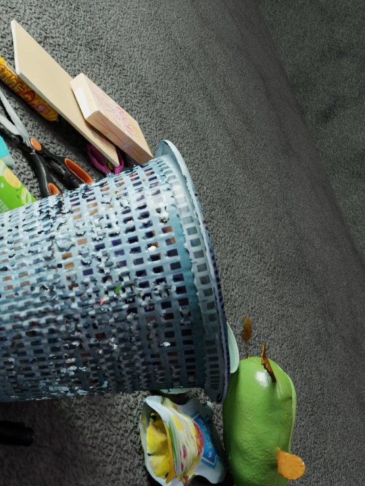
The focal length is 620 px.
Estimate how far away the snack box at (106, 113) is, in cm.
94.3
